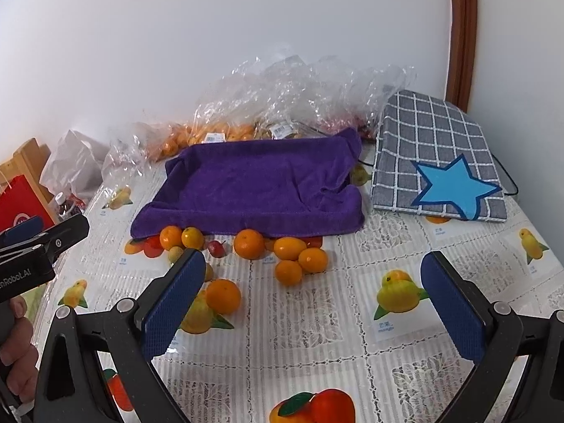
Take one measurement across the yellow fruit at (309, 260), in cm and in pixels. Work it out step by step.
Physical size ~ 3.7 cm
Edges: (298, 260), (328, 260)
Apparent size = 328 - 298 = 30 px
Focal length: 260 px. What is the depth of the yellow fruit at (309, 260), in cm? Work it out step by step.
Depth = focal length * physical size / apparent size = 260 * 3.7 / 30 = 32.1 cm
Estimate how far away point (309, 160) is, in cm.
50.0
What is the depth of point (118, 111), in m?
0.58
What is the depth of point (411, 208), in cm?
36.3
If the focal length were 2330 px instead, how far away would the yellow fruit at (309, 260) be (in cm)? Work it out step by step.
Depth = focal length * physical size / apparent size = 2330 * 3.7 / 30 = 287.4 cm
